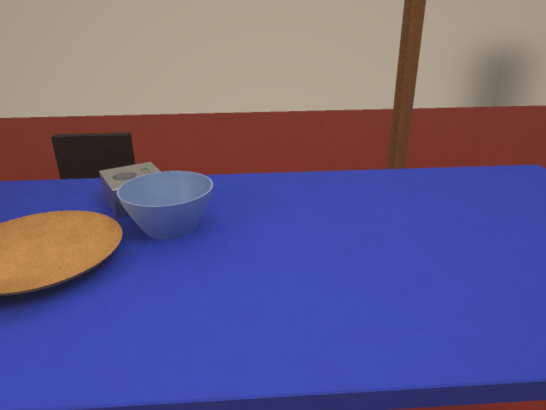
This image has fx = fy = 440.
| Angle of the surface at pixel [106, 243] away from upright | 67° |
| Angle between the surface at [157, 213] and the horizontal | 70° |
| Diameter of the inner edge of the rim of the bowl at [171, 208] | 145 mm |
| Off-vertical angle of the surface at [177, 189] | 25° |
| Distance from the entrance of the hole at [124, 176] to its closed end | 9 mm |
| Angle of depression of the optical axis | 24° |
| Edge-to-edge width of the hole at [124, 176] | 43 mm |
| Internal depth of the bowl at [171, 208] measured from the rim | 68 mm |
